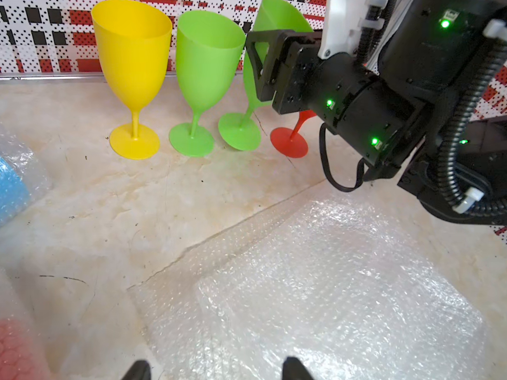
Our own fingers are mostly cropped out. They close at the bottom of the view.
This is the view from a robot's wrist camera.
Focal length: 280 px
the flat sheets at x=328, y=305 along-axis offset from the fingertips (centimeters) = 20.1
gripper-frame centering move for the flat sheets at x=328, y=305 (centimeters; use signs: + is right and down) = 14.3, 16.4
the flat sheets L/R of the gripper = right
